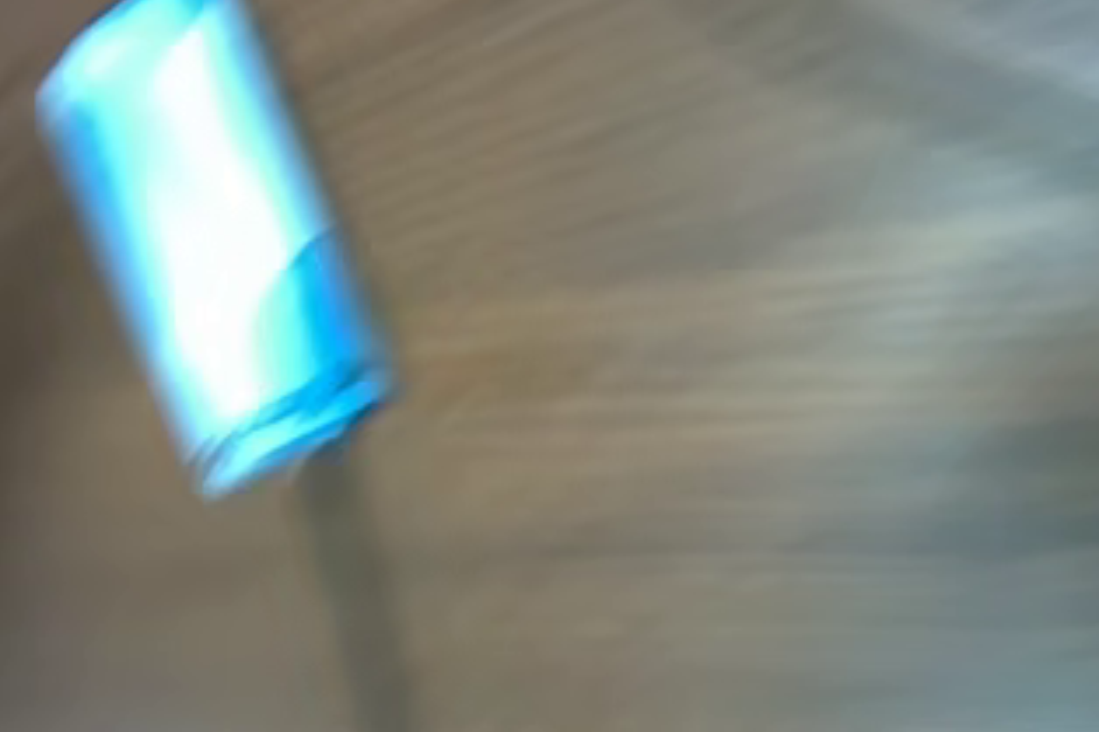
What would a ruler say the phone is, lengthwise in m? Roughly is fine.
0.16m

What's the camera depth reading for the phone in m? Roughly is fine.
0.37m

